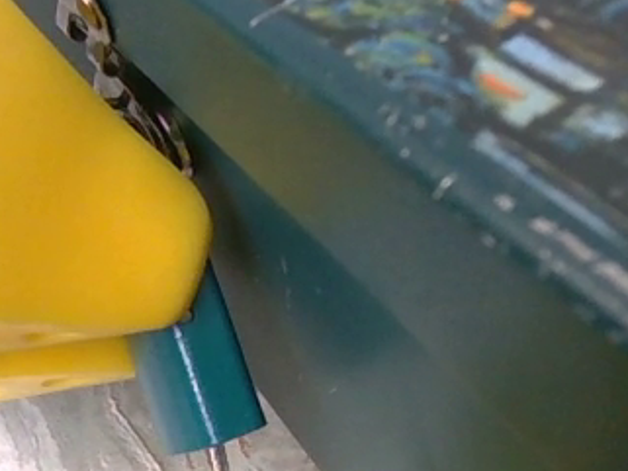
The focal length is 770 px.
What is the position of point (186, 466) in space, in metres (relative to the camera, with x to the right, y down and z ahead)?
(-0.025, 0.045, 0.145)

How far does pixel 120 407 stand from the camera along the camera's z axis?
0.157m

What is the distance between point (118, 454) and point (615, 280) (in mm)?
127

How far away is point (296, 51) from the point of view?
6.4 cm

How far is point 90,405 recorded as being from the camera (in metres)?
0.159

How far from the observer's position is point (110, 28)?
9.5 centimetres

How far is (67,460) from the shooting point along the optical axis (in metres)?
0.153

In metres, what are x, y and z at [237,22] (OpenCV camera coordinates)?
(-0.007, -0.019, 0.068)

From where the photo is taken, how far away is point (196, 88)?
82 millimetres

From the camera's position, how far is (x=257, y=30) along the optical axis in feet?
0.219

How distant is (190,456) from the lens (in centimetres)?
14.7

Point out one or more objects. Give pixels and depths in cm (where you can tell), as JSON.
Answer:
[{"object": "blue starry-night box", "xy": [560, 120]}, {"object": "padlock", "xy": [196, 387], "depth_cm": 9.3}]
